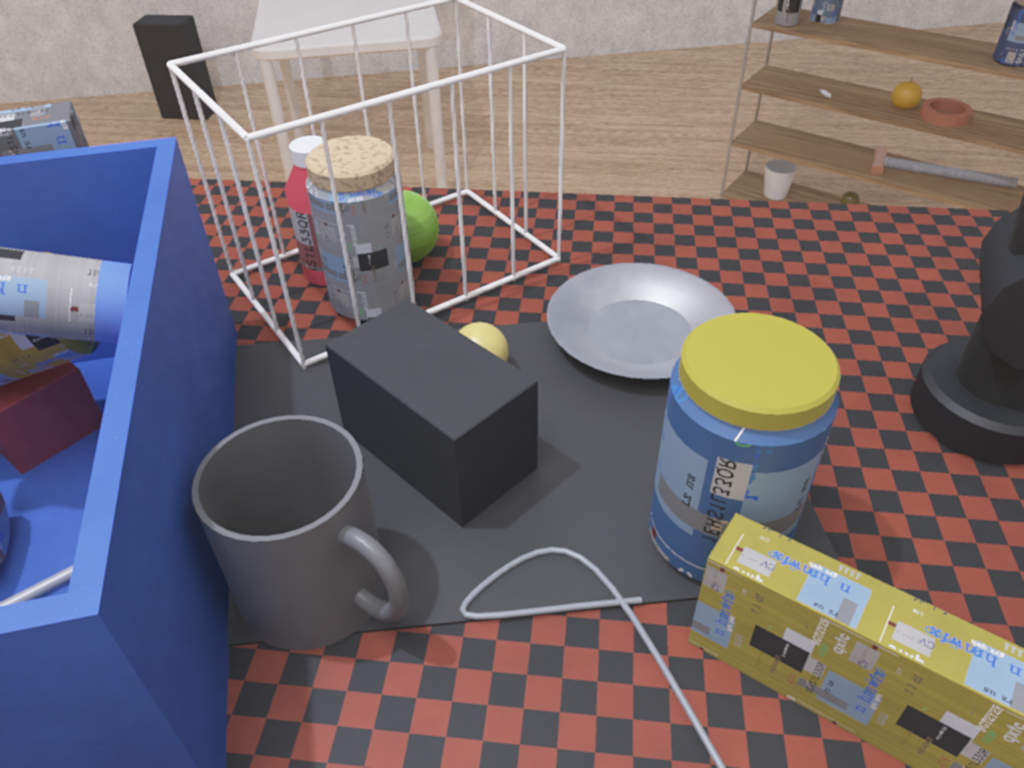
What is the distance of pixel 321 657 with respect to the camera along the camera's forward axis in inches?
17.68

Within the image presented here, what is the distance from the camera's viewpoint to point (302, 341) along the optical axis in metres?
0.652

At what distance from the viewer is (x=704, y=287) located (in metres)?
0.668

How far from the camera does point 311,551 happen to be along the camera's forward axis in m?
0.398

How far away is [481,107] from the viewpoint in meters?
2.675

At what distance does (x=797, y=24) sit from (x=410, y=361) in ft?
5.831

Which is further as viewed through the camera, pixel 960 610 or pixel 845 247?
pixel 845 247

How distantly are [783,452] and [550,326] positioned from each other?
0.270 m

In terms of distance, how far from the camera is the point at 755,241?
2.477ft

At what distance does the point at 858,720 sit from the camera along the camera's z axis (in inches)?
15.84

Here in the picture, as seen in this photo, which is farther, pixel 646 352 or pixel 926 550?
pixel 646 352

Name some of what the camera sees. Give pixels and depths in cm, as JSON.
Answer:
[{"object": "plate", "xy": [632, 316], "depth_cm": 66.3}, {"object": "box", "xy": [436, 408], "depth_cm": 47.6}]

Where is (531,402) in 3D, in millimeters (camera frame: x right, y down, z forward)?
(12, 11, 499)

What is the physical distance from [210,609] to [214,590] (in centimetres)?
1.7

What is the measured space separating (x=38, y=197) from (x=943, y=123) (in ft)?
6.116

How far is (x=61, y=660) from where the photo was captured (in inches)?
11.37

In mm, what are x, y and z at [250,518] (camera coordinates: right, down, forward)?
(-152, 78, 472)

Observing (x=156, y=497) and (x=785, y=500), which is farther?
(x=785, y=500)
